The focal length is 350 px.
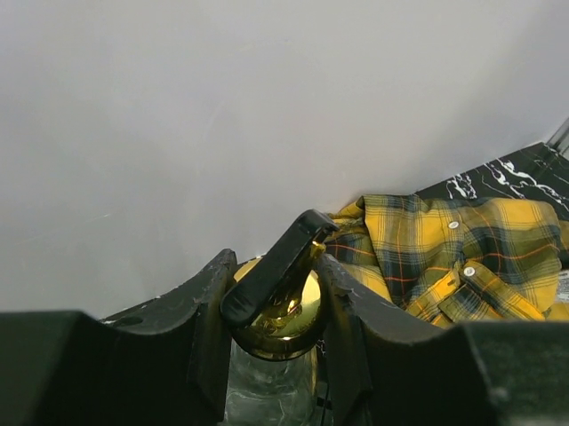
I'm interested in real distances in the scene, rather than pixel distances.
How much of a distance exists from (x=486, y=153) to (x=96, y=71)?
1.954 feet

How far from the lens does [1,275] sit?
290 mm

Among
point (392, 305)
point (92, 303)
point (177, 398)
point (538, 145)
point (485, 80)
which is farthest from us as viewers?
point (538, 145)

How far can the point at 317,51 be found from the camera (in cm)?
27.3

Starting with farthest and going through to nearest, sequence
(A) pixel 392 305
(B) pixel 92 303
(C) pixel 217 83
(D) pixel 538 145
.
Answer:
(D) pixel 538 145
(B) pixel 92 303
(C) pixel 217 83
(A) pixel 392 305

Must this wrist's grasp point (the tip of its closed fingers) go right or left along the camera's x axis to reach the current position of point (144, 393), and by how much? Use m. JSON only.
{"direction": "left", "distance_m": 0.019}

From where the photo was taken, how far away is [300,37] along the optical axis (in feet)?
0.842

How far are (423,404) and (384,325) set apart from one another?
1.01 inches

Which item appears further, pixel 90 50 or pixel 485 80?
pixel 485 80

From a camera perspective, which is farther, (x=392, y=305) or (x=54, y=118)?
(x=54, y=118)

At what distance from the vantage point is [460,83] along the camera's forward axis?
398mm

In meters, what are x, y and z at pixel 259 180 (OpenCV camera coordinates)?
(-0.027, -0.037, 0.358)

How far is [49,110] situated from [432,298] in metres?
0.398

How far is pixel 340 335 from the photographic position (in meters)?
0.093

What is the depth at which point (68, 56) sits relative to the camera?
0.195m

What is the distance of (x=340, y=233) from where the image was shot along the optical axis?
46.5 cm

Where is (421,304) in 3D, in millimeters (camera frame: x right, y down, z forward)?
(154, 100, 390)

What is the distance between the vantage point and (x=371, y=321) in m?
0.076

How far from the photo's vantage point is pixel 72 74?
203 mm

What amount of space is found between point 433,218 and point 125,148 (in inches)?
14.98

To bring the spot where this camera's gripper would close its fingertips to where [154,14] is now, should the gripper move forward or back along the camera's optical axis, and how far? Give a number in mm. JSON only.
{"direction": "forward", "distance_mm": 51}

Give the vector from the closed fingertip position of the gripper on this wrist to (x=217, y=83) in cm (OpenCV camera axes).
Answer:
(-4.8, -11.6, 10.3)

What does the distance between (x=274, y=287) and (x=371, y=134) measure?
0.327 meters

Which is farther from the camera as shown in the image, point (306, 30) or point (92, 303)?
point (92, 303)

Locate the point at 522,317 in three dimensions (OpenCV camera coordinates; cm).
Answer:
(26.5, 11.3, 38.4)

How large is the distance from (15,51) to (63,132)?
2.14 inches

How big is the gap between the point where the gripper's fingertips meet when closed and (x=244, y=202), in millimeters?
230
